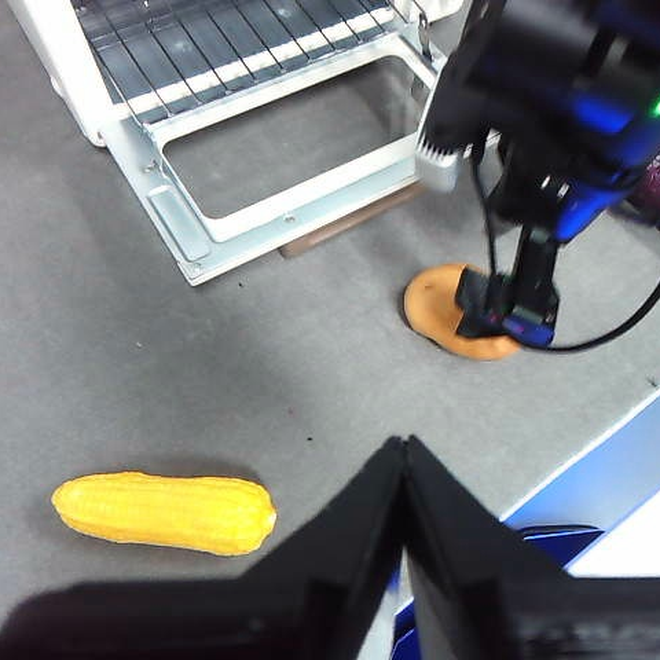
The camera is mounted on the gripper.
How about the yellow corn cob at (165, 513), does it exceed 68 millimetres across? nope
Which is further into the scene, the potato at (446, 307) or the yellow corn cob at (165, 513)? the potato
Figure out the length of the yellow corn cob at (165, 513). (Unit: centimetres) ~13.6 centimetres
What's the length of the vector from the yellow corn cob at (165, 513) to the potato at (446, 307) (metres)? ~0.234 metres
